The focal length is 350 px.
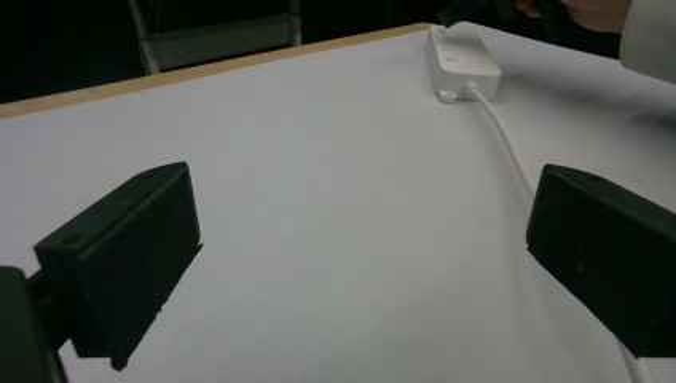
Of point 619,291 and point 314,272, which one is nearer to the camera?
point 619,291

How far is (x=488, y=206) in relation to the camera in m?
0.257

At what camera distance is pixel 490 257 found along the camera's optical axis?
219 millimetres

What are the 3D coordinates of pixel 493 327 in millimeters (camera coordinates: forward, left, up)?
(182, -82, -72)

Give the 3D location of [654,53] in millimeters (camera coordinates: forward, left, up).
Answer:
(296, -272, 119)

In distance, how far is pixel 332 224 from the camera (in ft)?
0.794

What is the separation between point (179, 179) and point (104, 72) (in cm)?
161.4

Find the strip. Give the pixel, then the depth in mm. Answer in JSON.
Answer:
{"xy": [461, 59], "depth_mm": 418}

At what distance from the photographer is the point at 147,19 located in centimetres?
151.2

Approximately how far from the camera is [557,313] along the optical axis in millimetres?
188

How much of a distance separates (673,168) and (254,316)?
365 mm

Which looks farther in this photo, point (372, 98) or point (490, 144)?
point (372, 98)

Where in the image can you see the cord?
(501, 131)

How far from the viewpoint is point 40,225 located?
0.237 metres

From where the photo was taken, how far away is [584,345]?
17.5 centimetres

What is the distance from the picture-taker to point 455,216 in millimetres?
249

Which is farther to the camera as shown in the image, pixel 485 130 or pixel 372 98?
pixel 372 98

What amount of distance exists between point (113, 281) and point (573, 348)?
0.204 metres

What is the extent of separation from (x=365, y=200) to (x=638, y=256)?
0.200m
